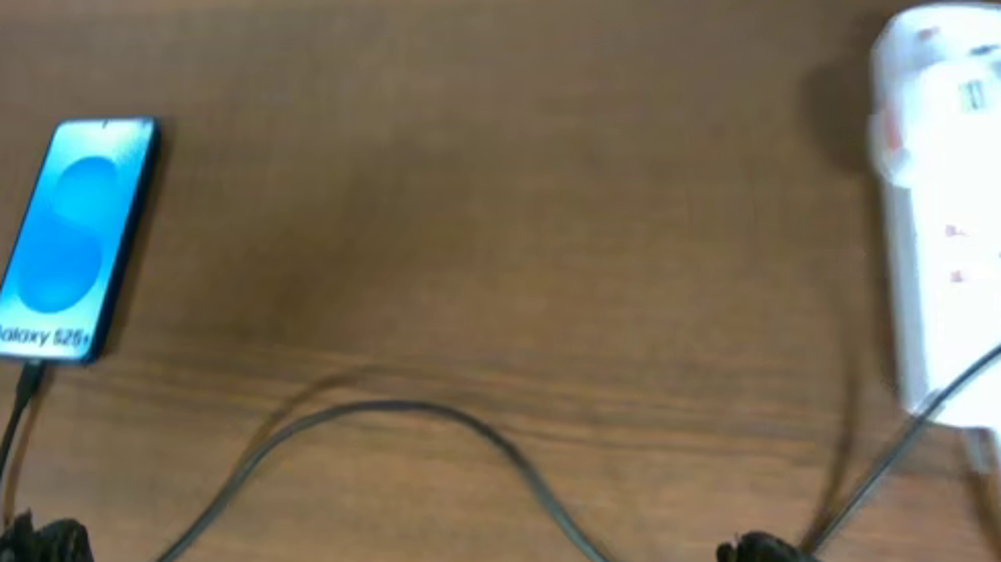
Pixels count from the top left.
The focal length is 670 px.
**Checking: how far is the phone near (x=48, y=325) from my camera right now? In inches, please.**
about 14.8 in

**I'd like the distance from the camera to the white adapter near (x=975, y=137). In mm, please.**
about 273 mm

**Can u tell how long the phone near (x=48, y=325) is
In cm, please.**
about 15.7 cm

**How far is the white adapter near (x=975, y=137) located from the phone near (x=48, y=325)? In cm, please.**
about 46.1 cm

